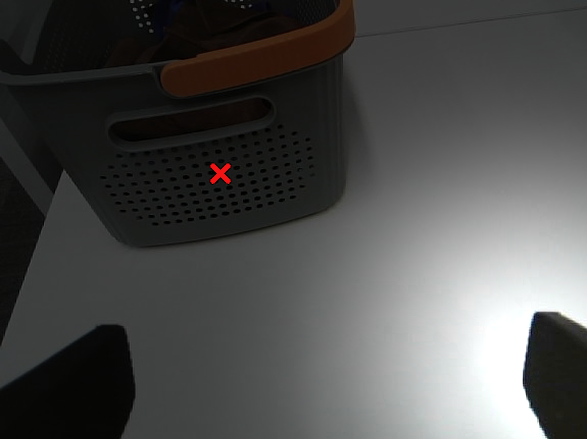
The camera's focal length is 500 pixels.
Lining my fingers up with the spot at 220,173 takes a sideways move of 0.081 m left.
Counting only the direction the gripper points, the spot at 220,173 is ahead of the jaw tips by 0.296 m.
